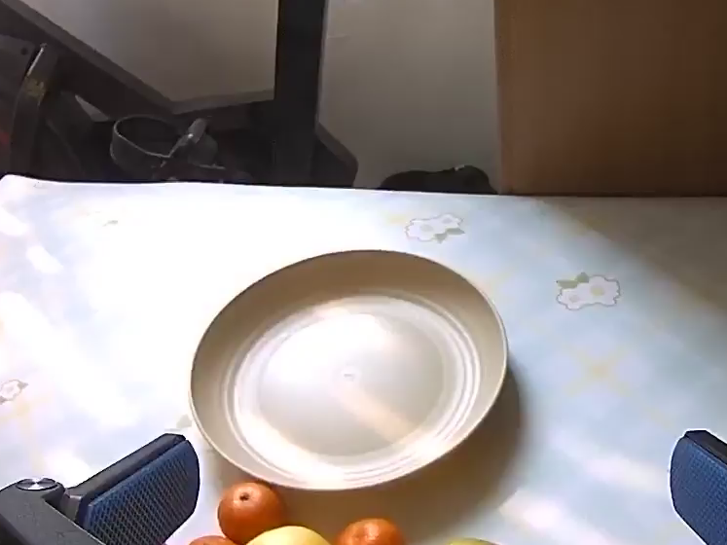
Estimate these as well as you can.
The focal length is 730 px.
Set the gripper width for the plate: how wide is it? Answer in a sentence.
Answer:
The physical width of the plate comes out to 198 mm.
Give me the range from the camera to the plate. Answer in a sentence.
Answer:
Along the camera's viewing axis, the plate is 464 mm out.
